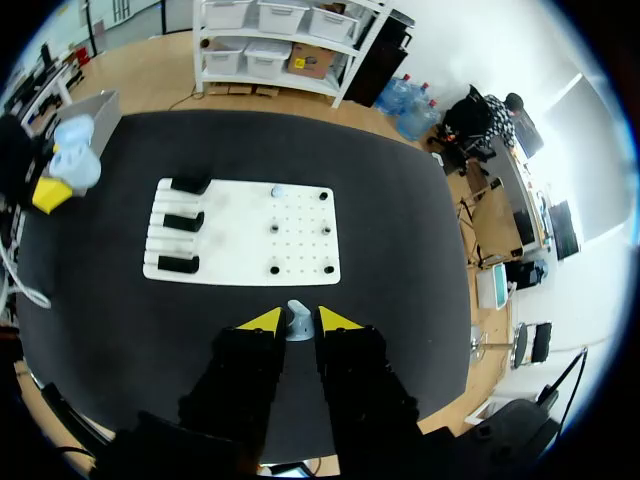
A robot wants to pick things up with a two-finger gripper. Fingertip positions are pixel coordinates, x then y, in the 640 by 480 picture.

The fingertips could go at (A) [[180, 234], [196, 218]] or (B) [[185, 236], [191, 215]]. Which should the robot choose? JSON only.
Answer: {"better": "B", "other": "finger_hits_object"}

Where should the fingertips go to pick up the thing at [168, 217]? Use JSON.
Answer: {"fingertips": [[184, 239], [188, 213]]}

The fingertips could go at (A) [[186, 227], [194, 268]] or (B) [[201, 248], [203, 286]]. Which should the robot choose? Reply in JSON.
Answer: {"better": "B", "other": "finger_hits_object"}

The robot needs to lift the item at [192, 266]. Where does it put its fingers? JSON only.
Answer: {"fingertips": [[181, 281], [184, 251]]}

